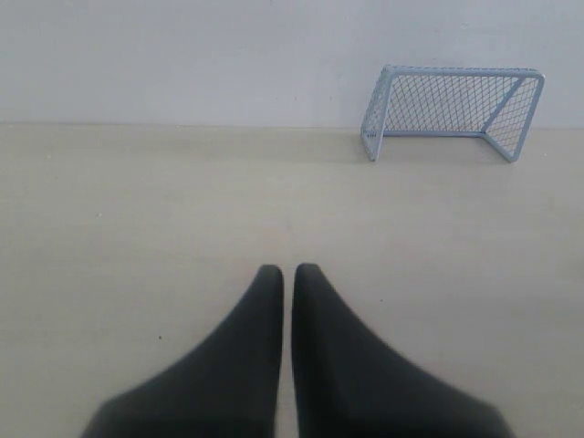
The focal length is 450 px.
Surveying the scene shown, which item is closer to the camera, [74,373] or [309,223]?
[74,373]

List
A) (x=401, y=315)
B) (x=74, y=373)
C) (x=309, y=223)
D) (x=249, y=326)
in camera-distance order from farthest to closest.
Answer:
(x=309, y=223)
(x=401, y=315)
(x=74, y=373)
(x=249, y=326)

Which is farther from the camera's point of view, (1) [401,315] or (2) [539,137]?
(2) [539,137]

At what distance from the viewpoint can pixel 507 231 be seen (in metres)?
0.48

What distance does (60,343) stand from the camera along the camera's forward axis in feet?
1.14

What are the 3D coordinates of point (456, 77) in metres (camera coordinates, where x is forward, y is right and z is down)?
(0.651, 0.240, -0.175)

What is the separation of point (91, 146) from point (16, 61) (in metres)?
0.16

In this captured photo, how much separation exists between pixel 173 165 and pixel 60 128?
0.713ft

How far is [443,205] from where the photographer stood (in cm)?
52.6

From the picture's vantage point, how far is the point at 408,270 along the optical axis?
0.42 meters

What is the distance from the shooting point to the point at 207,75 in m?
0.66

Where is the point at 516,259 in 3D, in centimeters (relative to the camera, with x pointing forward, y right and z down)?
(44.0, 22.0, 5.9)

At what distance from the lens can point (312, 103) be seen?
27.26 inches

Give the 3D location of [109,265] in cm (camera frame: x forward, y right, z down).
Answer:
(42.3, -17.0, 6.2)

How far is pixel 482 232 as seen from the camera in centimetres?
47.9

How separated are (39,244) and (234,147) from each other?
28.6 cm

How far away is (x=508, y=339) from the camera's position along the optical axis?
13.99 inches

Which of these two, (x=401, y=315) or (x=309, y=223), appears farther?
(x=309, y=223)

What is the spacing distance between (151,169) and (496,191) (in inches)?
17.16

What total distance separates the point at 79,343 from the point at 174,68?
0.43 meters

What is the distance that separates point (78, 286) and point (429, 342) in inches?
11.81

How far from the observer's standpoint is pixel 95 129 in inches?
26.72

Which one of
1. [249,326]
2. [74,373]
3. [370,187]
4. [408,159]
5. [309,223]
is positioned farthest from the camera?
[408,159]
